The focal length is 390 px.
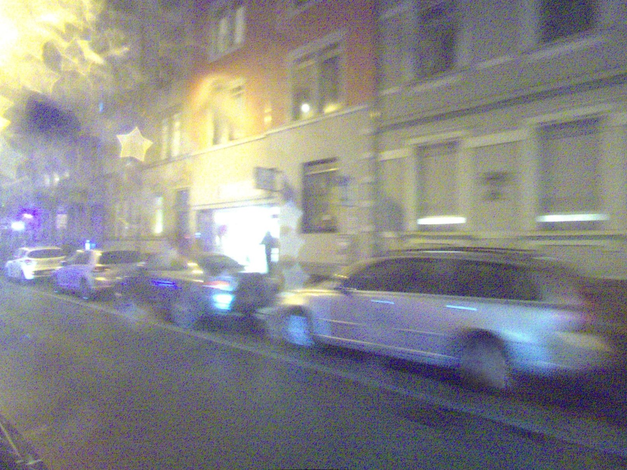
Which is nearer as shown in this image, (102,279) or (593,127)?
(593,127)

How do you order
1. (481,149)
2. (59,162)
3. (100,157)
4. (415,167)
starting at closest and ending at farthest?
(481,149) → (415,167) → (100,157) → (59,162)

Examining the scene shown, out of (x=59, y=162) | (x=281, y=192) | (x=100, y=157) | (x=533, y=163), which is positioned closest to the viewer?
(x=533, y=163)

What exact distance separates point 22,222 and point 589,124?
40763 mm

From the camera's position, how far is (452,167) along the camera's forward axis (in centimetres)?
898

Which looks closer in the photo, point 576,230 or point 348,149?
point 576,230

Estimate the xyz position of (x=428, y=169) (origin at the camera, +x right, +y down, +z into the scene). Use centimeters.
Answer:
(275, -154, 940)

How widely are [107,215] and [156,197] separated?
5061 millimetres

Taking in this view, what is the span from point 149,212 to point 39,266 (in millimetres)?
4871

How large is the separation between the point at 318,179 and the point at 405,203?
3.59 m

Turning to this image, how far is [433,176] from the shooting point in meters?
9.31

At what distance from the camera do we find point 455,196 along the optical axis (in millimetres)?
8951

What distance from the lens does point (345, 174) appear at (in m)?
9.72

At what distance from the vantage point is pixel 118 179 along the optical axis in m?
20.7

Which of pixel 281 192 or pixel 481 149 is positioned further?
pixel 281 192

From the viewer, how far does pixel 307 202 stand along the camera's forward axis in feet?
39.1

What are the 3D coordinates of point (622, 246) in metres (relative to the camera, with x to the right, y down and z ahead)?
(5.34, 0.18, 6.77)

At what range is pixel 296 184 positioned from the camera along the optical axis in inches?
469

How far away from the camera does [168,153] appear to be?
17522 mm

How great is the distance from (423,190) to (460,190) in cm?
91

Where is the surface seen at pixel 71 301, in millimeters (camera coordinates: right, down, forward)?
(-6787, 1809, 10928)

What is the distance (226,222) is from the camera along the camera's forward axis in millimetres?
14389

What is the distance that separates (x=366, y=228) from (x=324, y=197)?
2.46 metres
